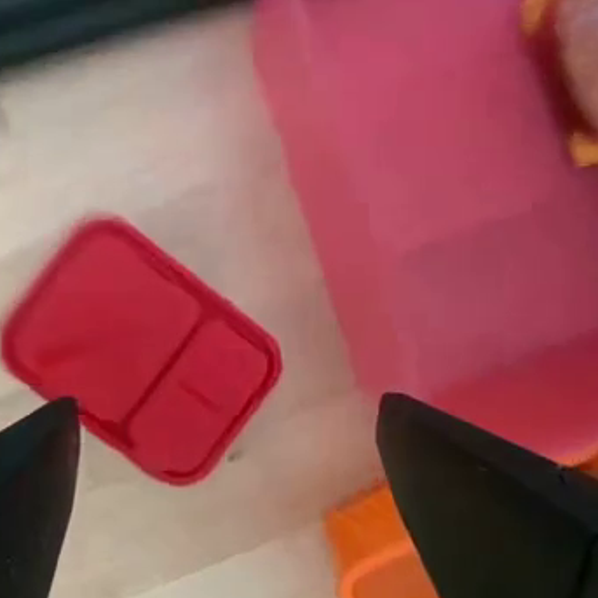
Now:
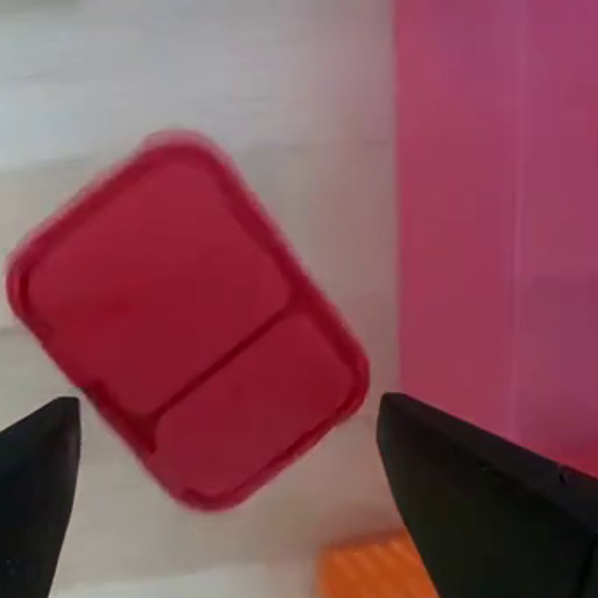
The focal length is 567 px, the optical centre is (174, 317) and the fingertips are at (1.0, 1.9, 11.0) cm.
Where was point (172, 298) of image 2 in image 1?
[117, 331]
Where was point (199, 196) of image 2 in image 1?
[118, 257]
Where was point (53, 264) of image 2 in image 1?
[28, 330]
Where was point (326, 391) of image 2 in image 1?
[250, 371]
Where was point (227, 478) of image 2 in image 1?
[194, 456]
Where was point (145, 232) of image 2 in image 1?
[84, 289]
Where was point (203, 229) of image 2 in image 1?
[124, 277]
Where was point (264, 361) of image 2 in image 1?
[197, 361]
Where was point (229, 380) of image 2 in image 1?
[176, 380]
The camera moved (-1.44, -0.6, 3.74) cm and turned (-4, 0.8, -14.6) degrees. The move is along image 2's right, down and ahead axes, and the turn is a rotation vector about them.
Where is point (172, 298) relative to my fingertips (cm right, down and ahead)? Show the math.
Same point in image 1: (117, 331)
Lens distortion: small
Corrected for the turn = (117, 331) rotated by (4, -0.8, 14.6) degrees = (112, 276)
Disparity in x = 112 - 172 = -60 px
Pixels from centre = 112 - 174 = -62 px
Depth = (focal length * move right - pixels from centre * move ahead) / disparity = (567 * (-1.44) - (-62) * 3.74) / (-60) = (-816.48 - (-231.88)) / (-60) = -584.6 / (-60) = 9.7 cm
Right of the camera = (x - centre x) * depth / focal length = (172 - 174) * 9.7 / 567 = 0.0 cm
Down from the camera = (y - centre y) * depth / focal length = (298 - 317) * 9.7 / 567 = -0.3 cm
Offset = (right, down, depth) - fingertips = (0.0, -0.3, 9.7) - (1.0, 1.9, 11.0) = (-1.0, -2.2, -1.3) cm
Would the fingertips close on that exact spot? no
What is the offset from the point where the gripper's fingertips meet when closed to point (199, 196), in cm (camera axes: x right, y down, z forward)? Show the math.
Same point in image 1: (118, 257)
Lens distortion: small
Corrected for the turn = (118, 257) rotated by (4, -0.8, 14.6) degrees = (132, 204)
Disparity in x = 132 - 199 = -67 px
Pixels from centre = 132 - 174 = -42 px
Depth = (focal length * move right - pixels from centre * move ahead) / disparity = (567 * (-1.44) - (-42) * 3.74) / (-67) = (-816.48 - (-157.08)) / (-67) = -659.4 / (-67) = 9.8 cm
Right of the camera = (x - centre x) * depth / focal length = (199 - 174) * 9.8 / 567 = 0.4 cm
Down from the camera = (y - centre y) * depth / focal length = (196 - 317) * 9.8 / 567 = -2.1 cm
Offset = (right, down, depth) - fingertips = (0.4, -2.1, 9.8) - (1.0, 1.9, 11.0) = (-0.6, -4.0, -1.2) cm
Would the fingertips close on that exact spot? no
